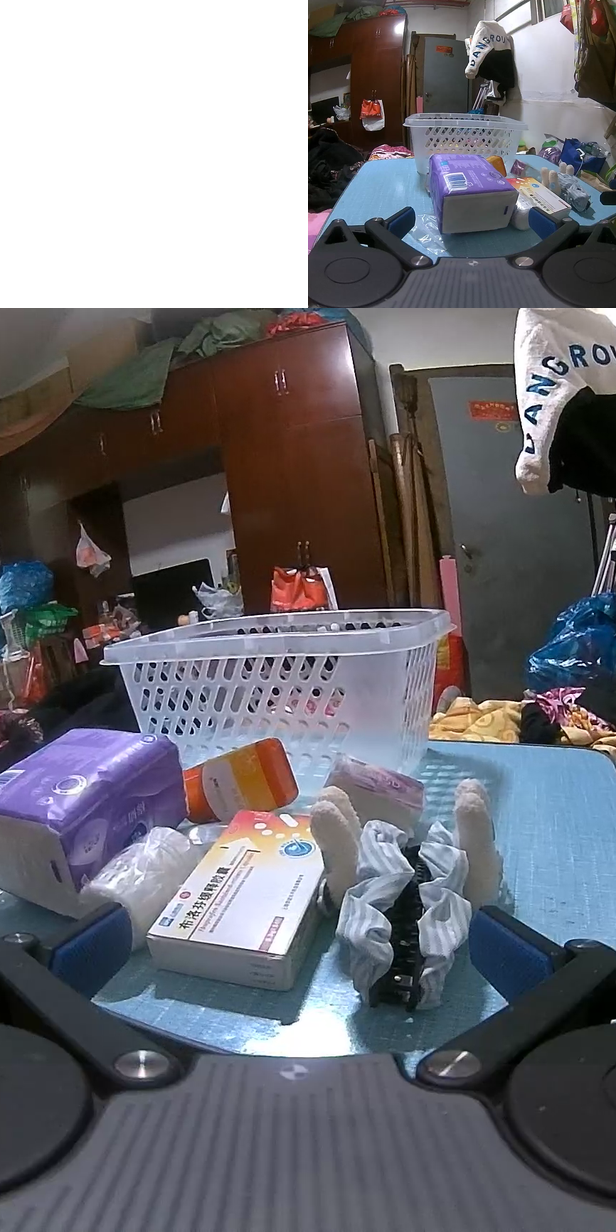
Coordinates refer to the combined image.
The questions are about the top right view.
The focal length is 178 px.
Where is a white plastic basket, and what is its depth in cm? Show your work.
Position in the image: (464, 137)
Opposite edges: (412, 145), (521, 138)
Apparent span = √((521 − 412)² + (145 − 138)²) = 109 px
Actual span ≈ 25.2 cm
Distance from the camera = focal length × actual span / apparent span = 178 × 25.2 / 109 = 41.2 cm
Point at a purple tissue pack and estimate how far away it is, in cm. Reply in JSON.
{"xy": [471, 189], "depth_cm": 19.9}
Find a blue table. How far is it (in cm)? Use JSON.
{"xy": [388, 187], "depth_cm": 33.9}
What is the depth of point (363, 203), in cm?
27.2
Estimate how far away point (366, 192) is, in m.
0.311
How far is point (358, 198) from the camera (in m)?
0.286
